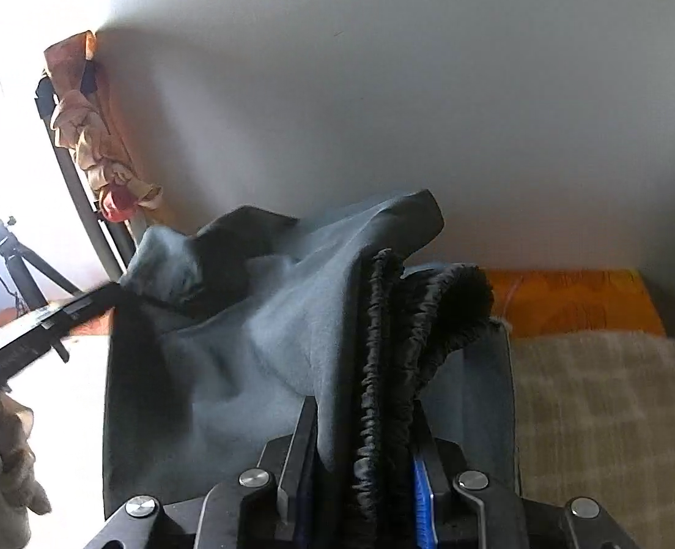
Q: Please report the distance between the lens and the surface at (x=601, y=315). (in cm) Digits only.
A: 28.8
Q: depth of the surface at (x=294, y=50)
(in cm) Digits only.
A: 24.3
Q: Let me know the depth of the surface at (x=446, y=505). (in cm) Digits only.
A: 6.7
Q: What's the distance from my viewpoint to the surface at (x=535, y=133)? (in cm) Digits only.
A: 25.0
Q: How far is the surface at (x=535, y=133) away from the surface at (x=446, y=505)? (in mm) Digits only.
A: 275
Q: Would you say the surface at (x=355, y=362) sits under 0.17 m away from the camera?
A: yes
